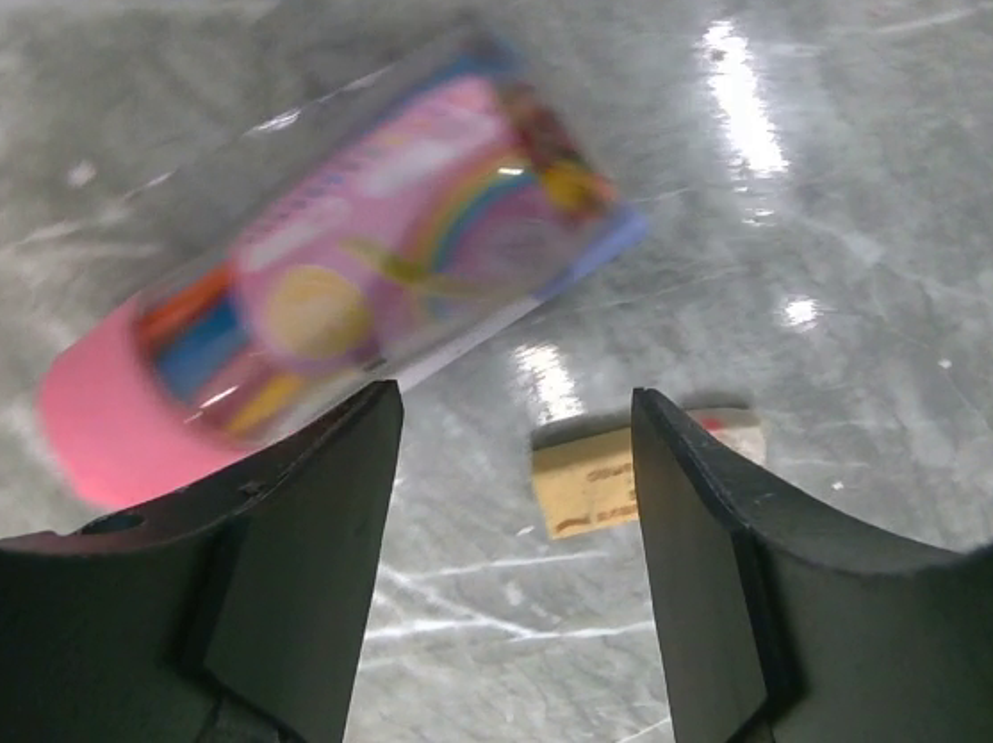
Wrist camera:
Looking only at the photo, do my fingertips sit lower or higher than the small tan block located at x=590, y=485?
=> higher
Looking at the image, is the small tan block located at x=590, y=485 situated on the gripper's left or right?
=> right
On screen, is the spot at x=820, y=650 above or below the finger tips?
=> below
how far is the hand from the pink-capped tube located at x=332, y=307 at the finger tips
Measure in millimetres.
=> 44mm
